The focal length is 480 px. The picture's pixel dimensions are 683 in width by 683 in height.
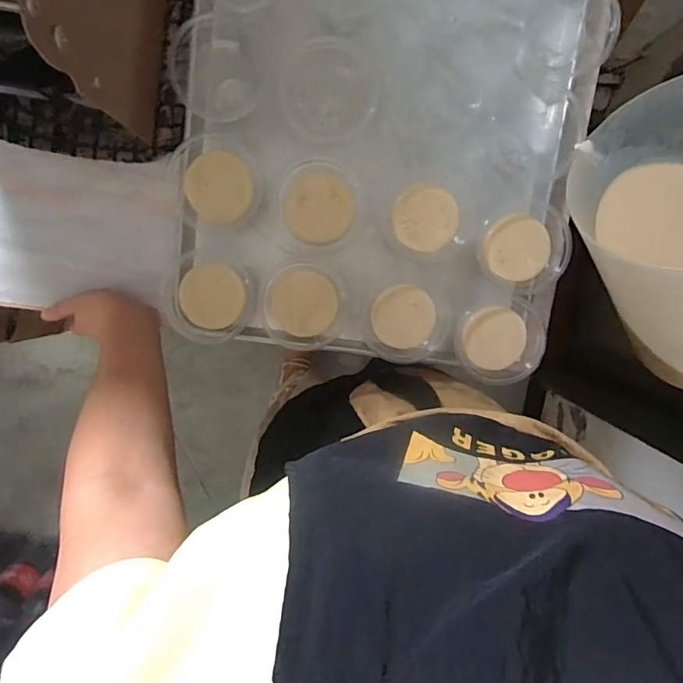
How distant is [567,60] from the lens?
1.723 ft

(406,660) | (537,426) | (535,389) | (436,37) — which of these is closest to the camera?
(406,660)

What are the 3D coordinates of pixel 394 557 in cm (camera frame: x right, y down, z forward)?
(2.7, 10.9, 24.0)

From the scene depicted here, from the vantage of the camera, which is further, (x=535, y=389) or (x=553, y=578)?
(x=535, y=389)

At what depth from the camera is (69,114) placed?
52.9cm

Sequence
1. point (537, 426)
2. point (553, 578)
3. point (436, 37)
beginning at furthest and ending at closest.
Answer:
point (436, 37)
point (537, 426)
point (553, 578)

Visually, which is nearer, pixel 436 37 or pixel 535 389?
pixel 436 37

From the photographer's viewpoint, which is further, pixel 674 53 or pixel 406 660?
pixel 674 53

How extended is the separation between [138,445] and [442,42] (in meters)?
0.513

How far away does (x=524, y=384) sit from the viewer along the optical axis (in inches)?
54.12

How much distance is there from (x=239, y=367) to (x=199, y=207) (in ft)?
2.881

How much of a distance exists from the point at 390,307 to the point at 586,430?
80.8 centimetres

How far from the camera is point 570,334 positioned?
1248 millimetres

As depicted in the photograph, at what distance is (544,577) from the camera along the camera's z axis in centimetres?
22.0

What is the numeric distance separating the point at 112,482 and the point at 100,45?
0.331m

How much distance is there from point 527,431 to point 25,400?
4.878ft

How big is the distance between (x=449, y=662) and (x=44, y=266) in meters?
0.581

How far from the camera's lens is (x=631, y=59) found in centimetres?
106.7

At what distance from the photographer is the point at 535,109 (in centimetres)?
53.8

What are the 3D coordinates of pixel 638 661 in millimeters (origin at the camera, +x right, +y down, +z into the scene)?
(124, 134, 196)

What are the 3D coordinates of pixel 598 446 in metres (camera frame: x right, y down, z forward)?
(0.562, 0.229, 1.037)

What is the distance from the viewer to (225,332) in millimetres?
501

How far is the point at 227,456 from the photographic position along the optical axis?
1.318 m
